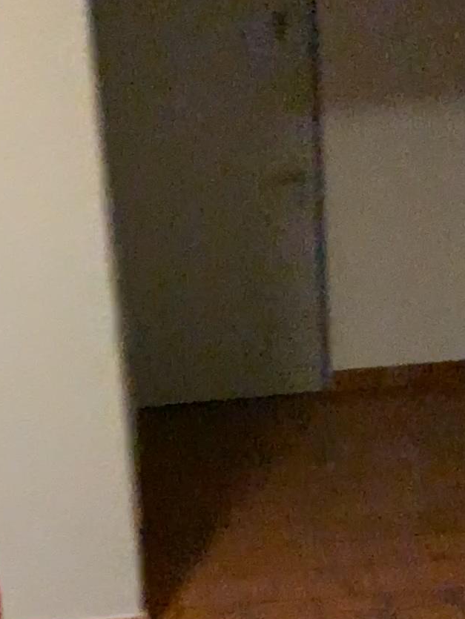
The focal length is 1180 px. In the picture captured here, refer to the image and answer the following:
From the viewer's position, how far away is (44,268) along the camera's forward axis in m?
3.04

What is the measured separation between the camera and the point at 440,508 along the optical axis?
4.13 m

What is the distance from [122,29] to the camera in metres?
4.98

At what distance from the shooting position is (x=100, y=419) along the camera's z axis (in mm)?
3130

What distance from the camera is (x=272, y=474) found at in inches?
180

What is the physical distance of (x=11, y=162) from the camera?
2.98 m

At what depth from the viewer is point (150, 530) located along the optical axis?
4051 millimetres

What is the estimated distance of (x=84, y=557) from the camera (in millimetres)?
3226
